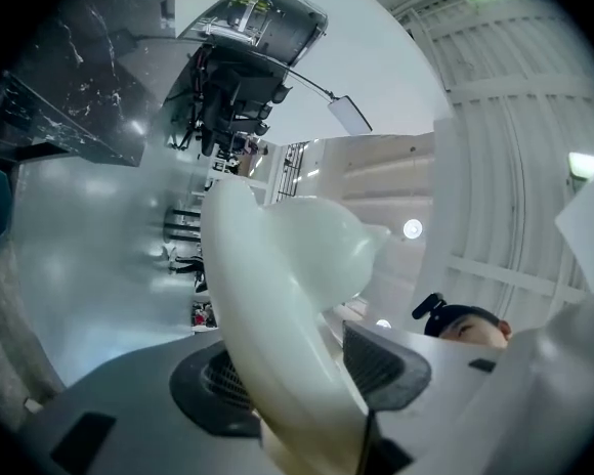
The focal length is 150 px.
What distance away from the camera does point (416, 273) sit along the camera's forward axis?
4114 mm

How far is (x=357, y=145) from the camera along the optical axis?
7.085m

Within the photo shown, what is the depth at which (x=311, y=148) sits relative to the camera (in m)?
8.281

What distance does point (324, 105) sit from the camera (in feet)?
7.166

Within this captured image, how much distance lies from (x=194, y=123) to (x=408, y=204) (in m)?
6.354

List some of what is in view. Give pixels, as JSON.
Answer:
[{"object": "white soap dish", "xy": [279, 291]}]

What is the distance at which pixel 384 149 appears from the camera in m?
5.715

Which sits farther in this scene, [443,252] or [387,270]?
[387,270]

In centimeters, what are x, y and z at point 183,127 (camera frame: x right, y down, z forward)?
(-153.6, -151.1, 160.4)

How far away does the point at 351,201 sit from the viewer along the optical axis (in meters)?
7.352

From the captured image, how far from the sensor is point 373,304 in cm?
520.2

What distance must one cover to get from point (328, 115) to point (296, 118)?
0.663m

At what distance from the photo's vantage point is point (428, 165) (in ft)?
13.555

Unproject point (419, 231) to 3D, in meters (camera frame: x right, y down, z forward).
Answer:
(3.375, -0.192, 3.603)

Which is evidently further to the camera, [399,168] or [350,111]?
[399,168]

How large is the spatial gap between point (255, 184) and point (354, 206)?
465.2 centimetres

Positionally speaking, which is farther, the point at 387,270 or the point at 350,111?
the point at 387,270

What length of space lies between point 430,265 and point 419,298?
333 mm
